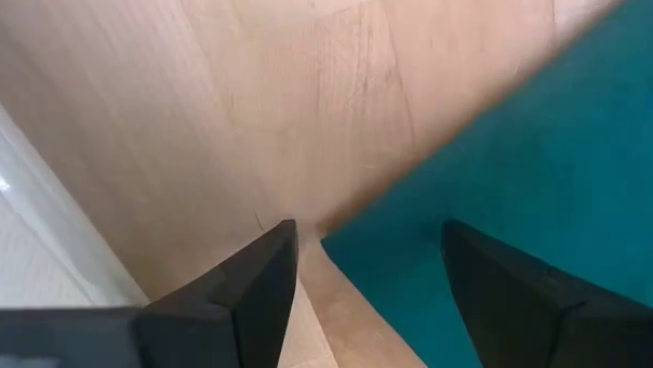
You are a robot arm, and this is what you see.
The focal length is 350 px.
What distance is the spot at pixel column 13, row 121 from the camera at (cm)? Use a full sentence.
The spot at pixel column 13, row 121 has a depth from the camera of 8.5 cm.

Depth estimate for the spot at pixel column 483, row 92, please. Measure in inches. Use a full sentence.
The camera is separated from the spot at pixel column 483, row 92 by 4.2 in.

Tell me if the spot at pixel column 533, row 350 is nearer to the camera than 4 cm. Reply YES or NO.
NO

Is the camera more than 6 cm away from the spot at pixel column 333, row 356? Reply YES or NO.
YES

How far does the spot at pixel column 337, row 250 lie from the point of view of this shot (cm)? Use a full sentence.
Relative to the camera, the spot at pixel column 337, row 250 sits at a depth of 11.6 cm.

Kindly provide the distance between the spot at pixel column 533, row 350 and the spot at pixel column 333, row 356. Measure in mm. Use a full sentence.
Taking depth into account, the spot at pixel column 533, row 350 and the spot at pixel column 333, row 356 are 87 mm apart.

